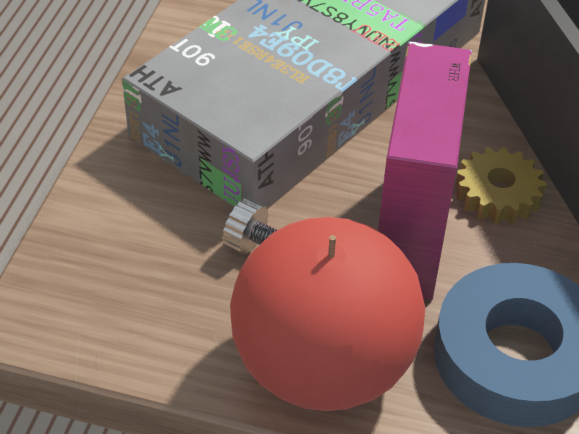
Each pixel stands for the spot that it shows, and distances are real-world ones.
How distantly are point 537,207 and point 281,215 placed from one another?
0.120 metres

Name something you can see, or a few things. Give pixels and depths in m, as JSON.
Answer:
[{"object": "box", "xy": [424, 155], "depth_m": 0.444}]

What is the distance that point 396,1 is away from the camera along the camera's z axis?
583mm

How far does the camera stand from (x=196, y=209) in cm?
53.7

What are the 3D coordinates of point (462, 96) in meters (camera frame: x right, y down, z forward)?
(0.071, -0.049, 0.467)

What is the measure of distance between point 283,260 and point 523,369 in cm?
10.9

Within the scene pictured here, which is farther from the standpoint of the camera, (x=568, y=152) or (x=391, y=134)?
(x=568, y=152)

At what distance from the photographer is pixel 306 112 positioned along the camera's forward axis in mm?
526

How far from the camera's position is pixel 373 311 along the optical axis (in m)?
0.419

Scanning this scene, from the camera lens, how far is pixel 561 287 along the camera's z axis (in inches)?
19.10

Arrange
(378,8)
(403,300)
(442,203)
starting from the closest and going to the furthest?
(403,300) < (442,203) < (378,8)

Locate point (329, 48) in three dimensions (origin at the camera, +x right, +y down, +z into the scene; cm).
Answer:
(2.0, -8.2, 55.7)

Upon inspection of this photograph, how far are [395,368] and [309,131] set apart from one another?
14.3 cm

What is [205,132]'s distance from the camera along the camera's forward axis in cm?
51.7

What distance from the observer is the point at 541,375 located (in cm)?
45.5

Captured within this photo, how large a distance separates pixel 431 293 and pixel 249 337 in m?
0.104

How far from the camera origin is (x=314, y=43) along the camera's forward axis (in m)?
0.559

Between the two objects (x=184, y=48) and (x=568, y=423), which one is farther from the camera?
(x=184, y=48)
